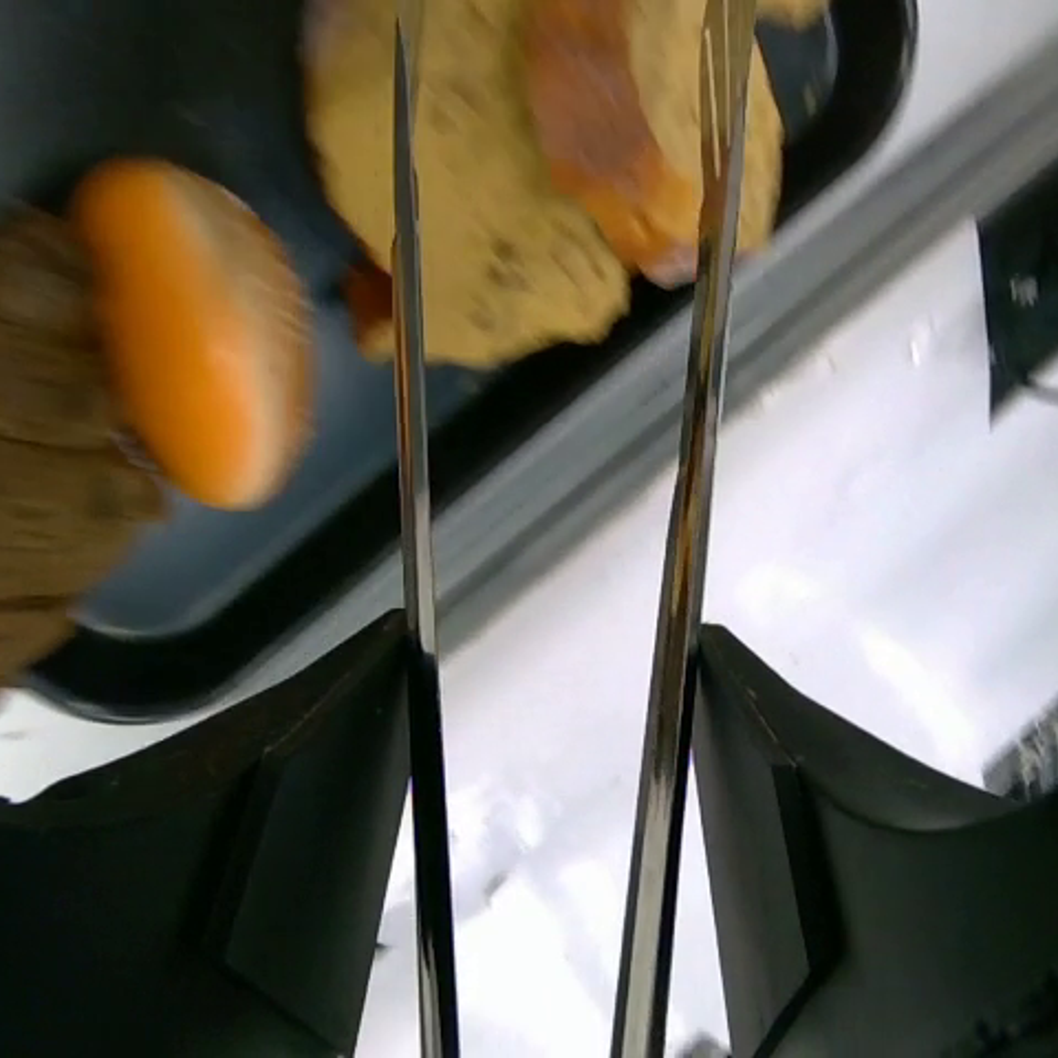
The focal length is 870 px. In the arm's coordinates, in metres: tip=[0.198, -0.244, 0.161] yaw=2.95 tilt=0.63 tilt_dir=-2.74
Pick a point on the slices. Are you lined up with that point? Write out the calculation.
Slices: pixel (474, 241)
Going straight down, the gripper lands at: (314, 373)
Gap right in the picture ≈ 0.045 m
Gap up in the picture ≈ 0.037 m
Picture right, in the arm's axes = (cos(yaw), sin(yaw)) = (cos(2.95), sin(2.95)) = (-0.982, 0.190)
Picture up, in the arm's axes = (-sin(yaw), cos(yaw)) = (-0.190, -0.982)
Move = gap right × picture right + gap up × picture up = 0.045 × (-0.982, 0.190) + 0.037 × (-0.190, -0.982) = (-0.051, -0.028) m
Target = tip + move = (0.198, -0.244) + (-0.051, -0.028) = (0.147, -0.272) m
Length of the move = √((-0.051)² + (-0.028)²) = 0.058 m
Lined up (within 0.02 m)? 0.058 ≥ 0.02, so no
